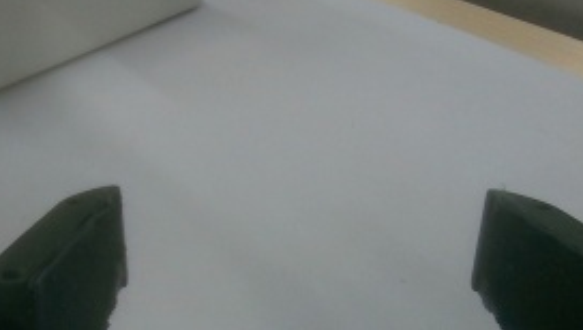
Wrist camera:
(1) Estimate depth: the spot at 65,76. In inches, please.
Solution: 13.8 inches
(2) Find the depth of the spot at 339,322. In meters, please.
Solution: 0.212 meters
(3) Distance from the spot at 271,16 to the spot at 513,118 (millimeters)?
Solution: 219 millimeters
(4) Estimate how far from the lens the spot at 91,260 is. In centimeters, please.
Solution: 7.7 centimeters
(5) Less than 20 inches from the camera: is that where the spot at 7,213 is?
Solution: yes
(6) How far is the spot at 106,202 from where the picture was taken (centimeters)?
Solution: 8.6 centimeters
